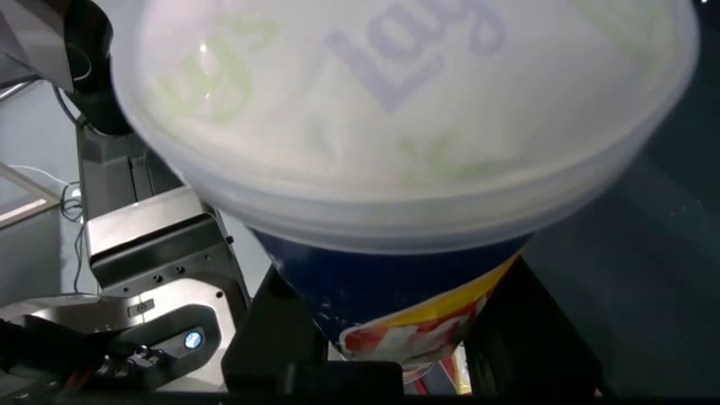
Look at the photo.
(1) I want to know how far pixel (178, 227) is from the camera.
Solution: approximately 41.7 centimeters
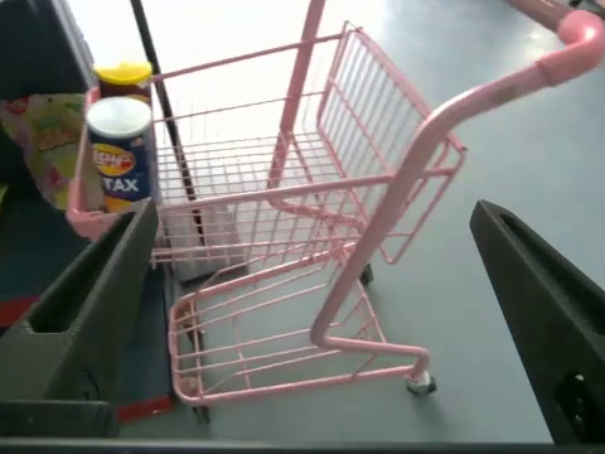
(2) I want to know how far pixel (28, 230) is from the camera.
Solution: approximately 70.1 centimeters
